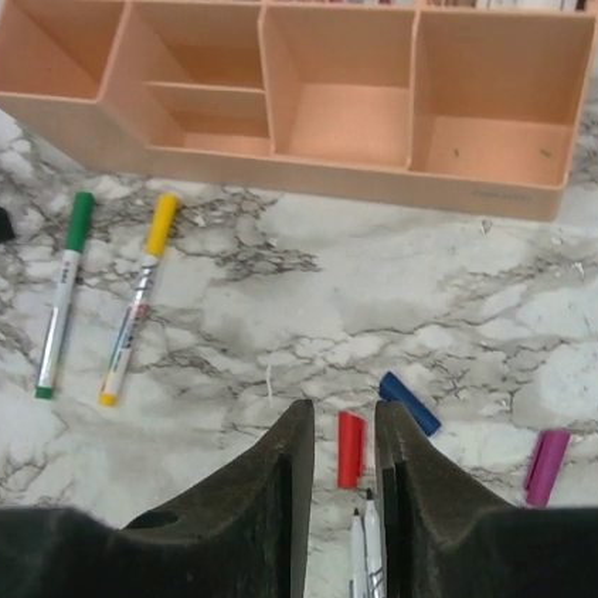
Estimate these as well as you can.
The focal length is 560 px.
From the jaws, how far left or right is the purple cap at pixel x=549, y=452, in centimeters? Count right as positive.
+10.0
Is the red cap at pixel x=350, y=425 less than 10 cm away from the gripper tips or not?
nope
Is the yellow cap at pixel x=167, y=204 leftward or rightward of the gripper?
left
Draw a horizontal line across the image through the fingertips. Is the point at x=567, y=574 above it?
nope
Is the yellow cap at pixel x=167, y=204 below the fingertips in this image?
nope
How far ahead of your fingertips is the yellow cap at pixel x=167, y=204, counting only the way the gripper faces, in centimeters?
22.0
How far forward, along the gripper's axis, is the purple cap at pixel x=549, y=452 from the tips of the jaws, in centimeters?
5.8
